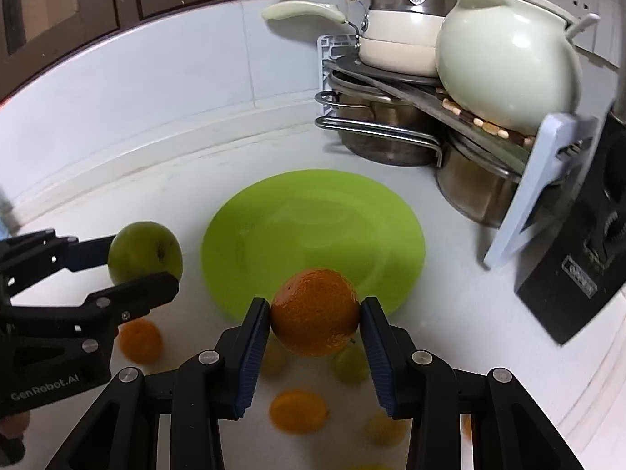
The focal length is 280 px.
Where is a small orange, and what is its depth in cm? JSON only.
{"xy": [140, 337], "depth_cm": 18.2}
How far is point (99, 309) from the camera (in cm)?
9.0
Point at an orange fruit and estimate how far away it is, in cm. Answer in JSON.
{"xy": [314, 310], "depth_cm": 10.6}
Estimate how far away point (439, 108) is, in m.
0.238
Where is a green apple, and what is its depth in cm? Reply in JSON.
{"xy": [145, 249], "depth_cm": 13.3}
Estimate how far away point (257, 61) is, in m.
0.409
